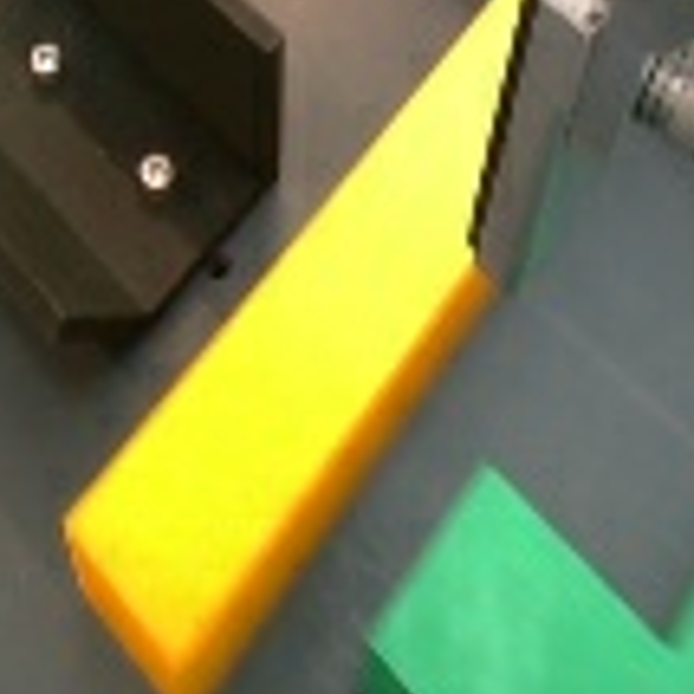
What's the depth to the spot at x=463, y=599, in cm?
Around 23.8 centimeters
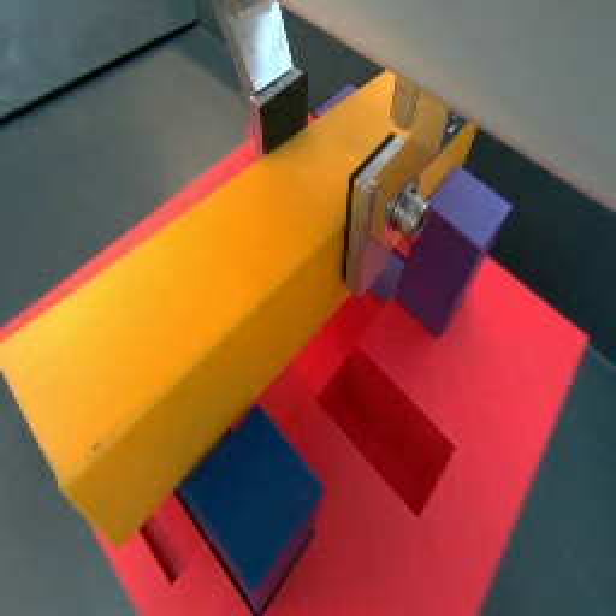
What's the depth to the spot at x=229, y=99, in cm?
Around 37.7 centimeters
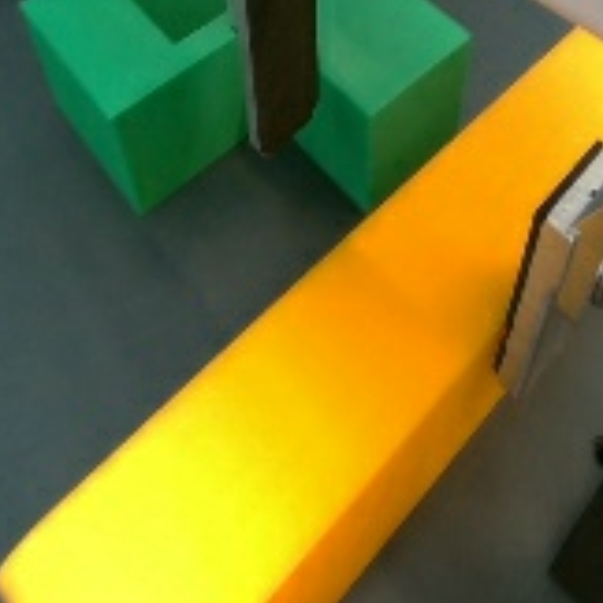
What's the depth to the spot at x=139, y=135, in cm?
Around 18.2 centimeters
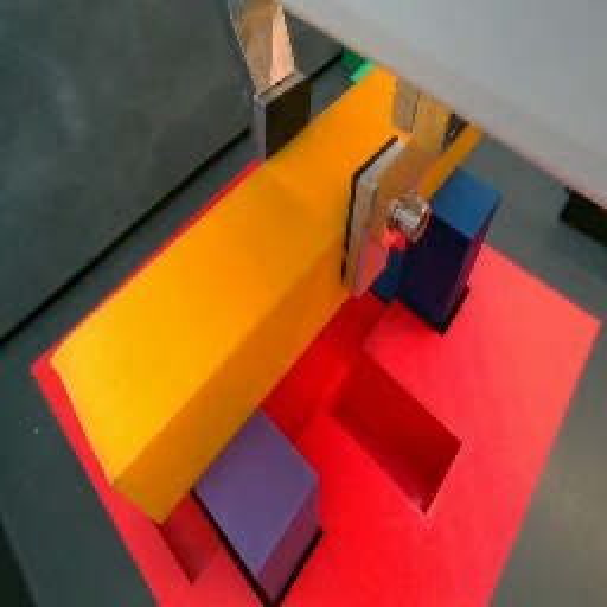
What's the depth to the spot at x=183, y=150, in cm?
Around 34.6 centimeters
